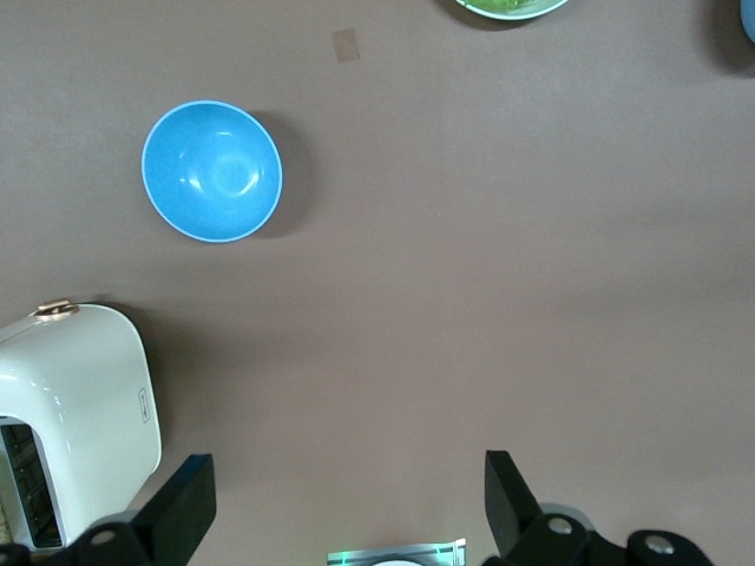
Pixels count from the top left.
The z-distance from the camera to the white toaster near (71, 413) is 16 inches.
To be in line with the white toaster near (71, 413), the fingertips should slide 11 inches to the left.
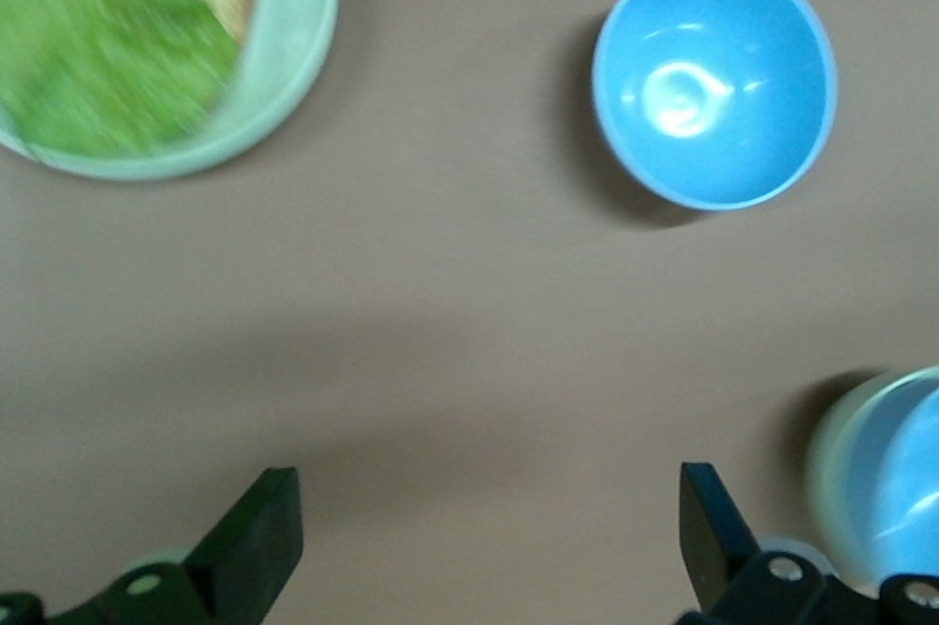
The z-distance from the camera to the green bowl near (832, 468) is 14 inches.
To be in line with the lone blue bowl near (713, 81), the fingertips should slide 5 inches to the right.
